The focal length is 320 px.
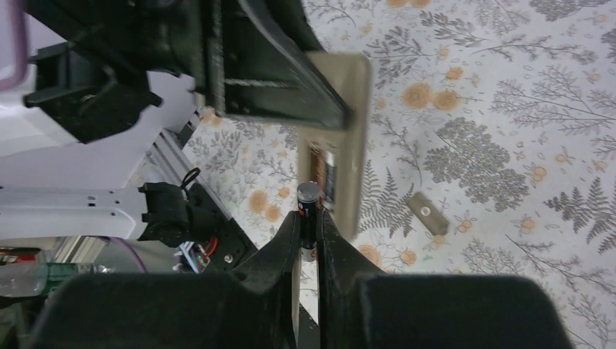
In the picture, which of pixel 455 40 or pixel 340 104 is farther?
pixel 455 40

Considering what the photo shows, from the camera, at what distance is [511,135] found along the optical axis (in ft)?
1.21

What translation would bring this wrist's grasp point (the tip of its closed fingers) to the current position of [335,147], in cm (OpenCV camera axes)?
(1.7, -3.8, 5.2)

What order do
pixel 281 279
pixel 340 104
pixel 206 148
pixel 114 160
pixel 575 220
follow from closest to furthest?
pixel 281 279 < pixel 340 104 < pixel 575 220 < pixel 206 148 < pixel 114 160

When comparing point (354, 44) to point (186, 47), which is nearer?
point (186, 47)

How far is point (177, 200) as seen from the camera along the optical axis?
1.610ft

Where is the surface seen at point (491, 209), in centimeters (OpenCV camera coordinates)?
(20.9, 3.6, 36.1)

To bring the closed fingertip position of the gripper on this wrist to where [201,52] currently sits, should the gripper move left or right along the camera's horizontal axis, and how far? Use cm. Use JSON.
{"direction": "left", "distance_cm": 6.8}

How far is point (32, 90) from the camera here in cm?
24.5

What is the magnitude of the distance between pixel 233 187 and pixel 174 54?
0.37 m

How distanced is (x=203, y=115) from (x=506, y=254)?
61.4cm

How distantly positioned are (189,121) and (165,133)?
65mm

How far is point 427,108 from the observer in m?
0.43

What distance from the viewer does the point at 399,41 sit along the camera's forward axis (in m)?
0.48

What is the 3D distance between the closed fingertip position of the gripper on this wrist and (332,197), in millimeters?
68

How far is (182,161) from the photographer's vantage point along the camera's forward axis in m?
0.68

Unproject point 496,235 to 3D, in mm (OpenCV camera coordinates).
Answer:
(210, 65, 352)

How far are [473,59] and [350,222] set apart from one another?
328 mm

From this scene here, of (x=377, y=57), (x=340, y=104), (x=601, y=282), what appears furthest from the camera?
(x=377, y=57)

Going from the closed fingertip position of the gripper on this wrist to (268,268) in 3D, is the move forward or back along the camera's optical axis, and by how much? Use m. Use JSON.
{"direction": "back", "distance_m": 0.069}

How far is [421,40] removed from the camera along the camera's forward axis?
457mm

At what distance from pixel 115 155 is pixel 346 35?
0.57 meters

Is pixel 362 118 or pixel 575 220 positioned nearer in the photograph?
pixel 362 118

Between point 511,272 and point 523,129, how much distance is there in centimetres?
16.3

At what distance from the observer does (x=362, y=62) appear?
181 mm

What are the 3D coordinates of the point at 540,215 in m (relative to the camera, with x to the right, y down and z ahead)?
(0.248, 0.040, 0.336)

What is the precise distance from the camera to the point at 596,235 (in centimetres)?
30.9
